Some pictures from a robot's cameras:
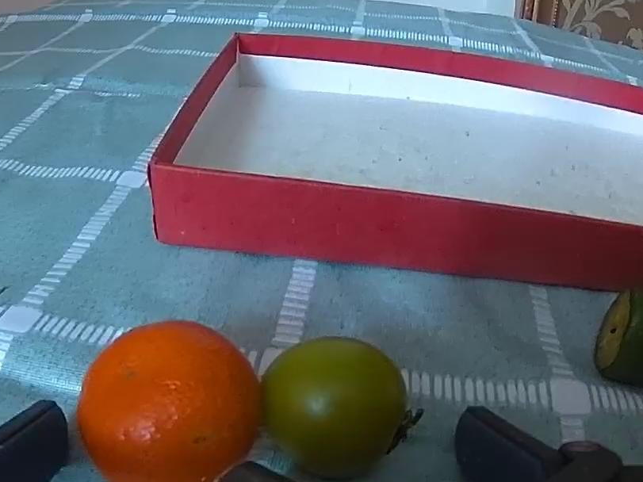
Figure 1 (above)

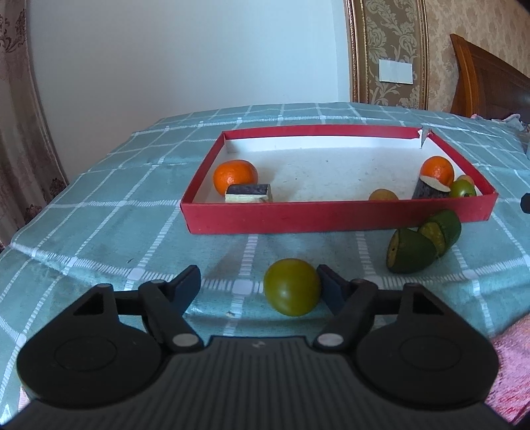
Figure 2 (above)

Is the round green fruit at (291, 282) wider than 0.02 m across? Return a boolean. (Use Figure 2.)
true
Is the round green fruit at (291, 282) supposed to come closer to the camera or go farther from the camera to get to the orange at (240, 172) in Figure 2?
farther
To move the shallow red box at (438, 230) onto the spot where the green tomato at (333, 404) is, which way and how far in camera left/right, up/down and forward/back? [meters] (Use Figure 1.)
0.045 left, then 0.044 down, then 0.068 back
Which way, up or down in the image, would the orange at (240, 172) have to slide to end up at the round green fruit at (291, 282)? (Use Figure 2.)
down
